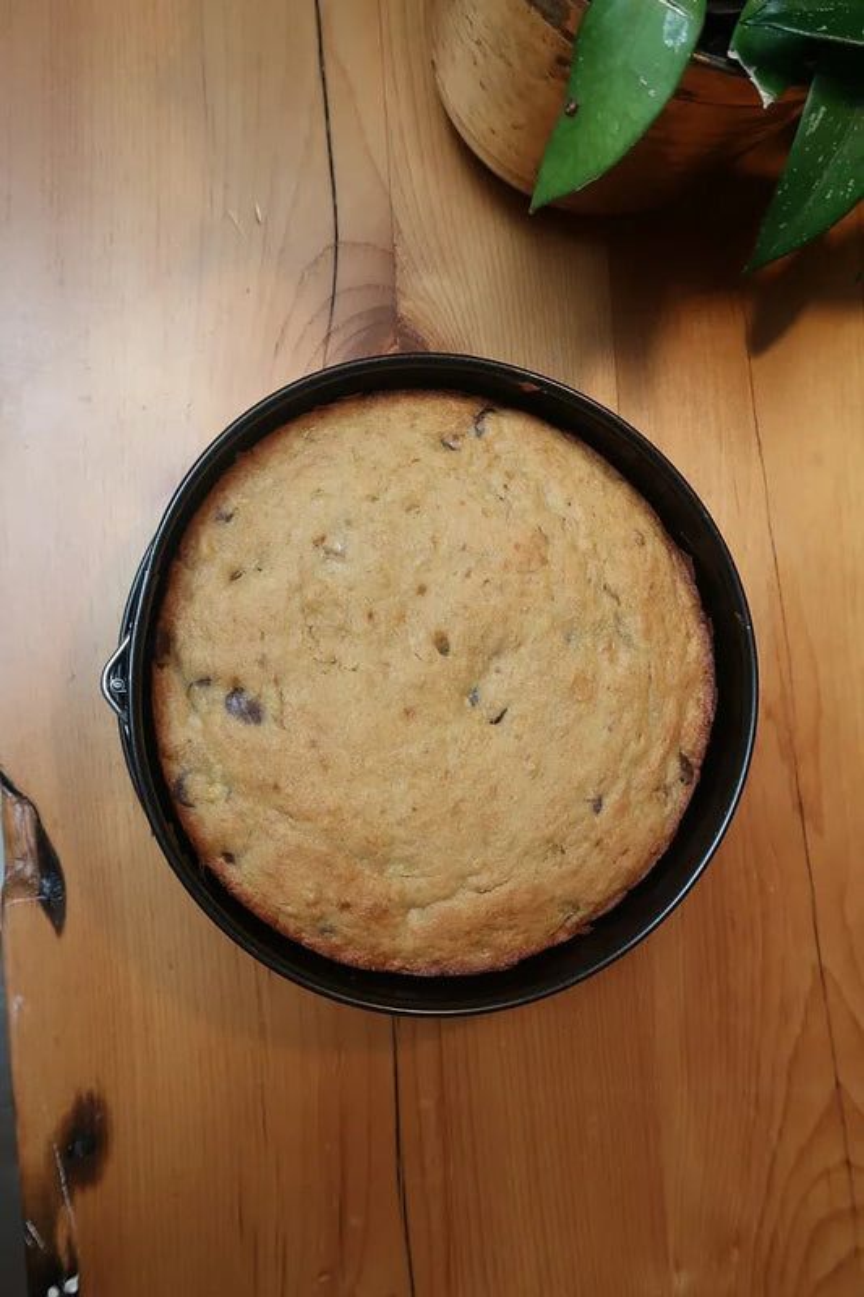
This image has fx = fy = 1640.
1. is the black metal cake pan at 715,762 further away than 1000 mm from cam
no
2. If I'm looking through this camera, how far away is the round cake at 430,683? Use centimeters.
58.7 cm
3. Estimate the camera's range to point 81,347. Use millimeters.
659 mm
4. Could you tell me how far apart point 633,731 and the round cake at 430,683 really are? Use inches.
3.1 in
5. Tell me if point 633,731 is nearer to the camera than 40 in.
yes
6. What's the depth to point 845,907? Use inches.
26.8 in
